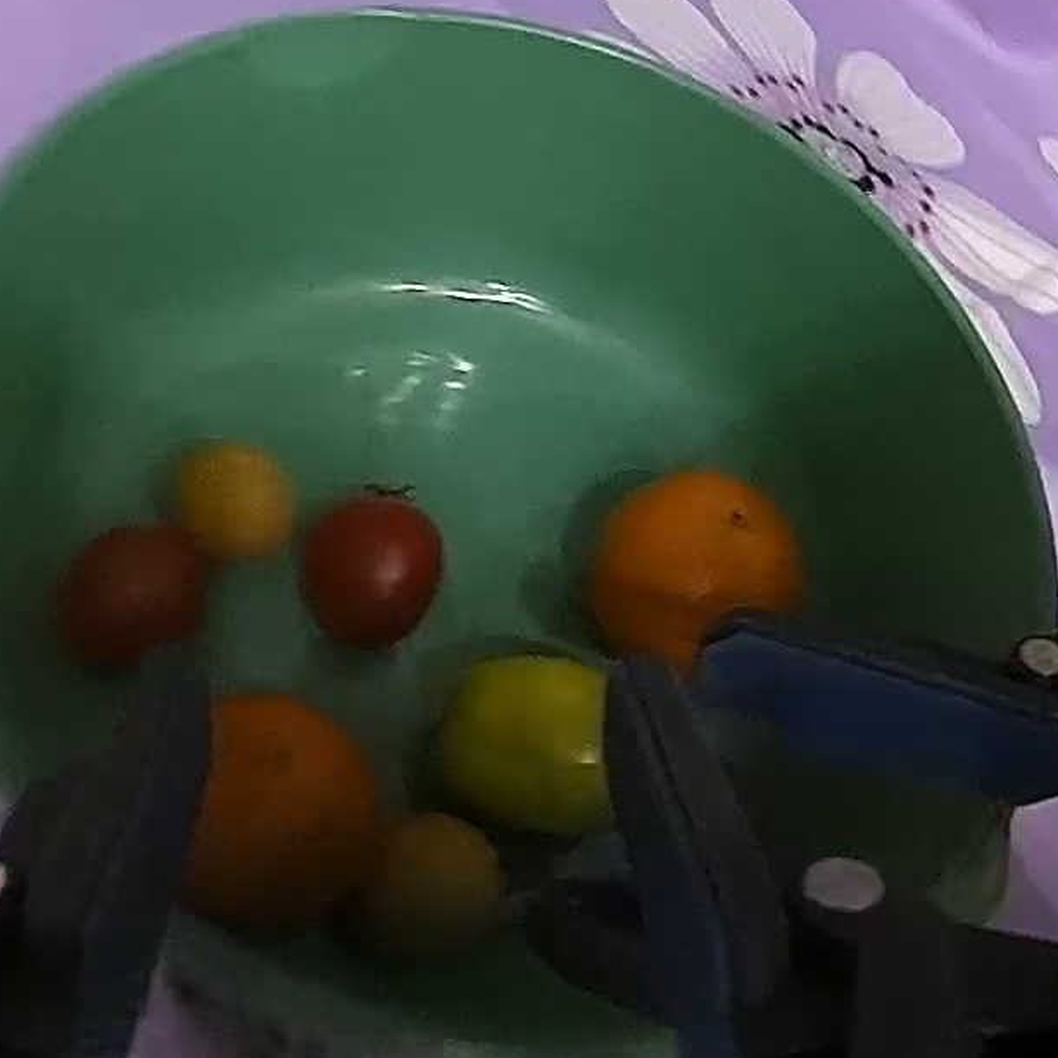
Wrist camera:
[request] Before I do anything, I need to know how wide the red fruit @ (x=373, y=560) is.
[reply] Something like 2.8 cm.
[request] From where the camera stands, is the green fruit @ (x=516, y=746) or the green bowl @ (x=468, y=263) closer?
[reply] The green fruit is in front.
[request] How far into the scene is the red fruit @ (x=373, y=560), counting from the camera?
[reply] Close to 20.6 cm.
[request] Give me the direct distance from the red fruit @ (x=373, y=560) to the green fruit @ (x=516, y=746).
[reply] About 4.7 cm apart.
